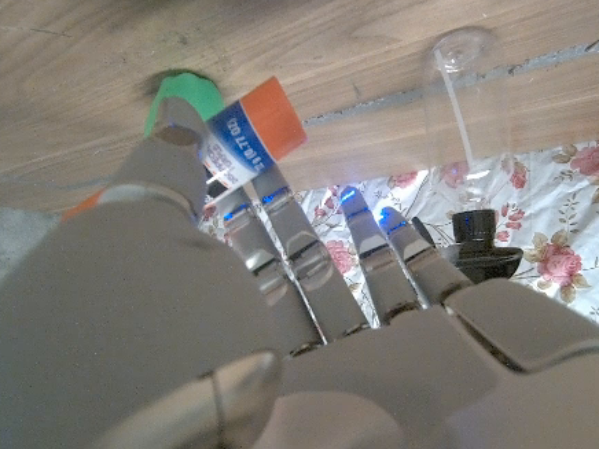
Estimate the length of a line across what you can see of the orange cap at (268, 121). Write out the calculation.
Real size ≈ 1.7 cm
Endpoints: (255, 129), (293, 109)
Size in the image = √((293 − 255)² + (129 − 109)²) = 43 px
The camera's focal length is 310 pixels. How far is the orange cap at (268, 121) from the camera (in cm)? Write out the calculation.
Distance from the camera = focal length × real size ÷ size in the image = 310 × 1.7 ÷ 43 = 12.3 cm
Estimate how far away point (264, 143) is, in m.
0.125
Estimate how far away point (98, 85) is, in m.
0.256
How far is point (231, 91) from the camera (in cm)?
27.6
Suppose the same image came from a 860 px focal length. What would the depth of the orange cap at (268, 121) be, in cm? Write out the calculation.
Distance from the camera = focal length × real size ÷ size in the image = 860 × 1.7 ÷ 43 = 34.0 cm
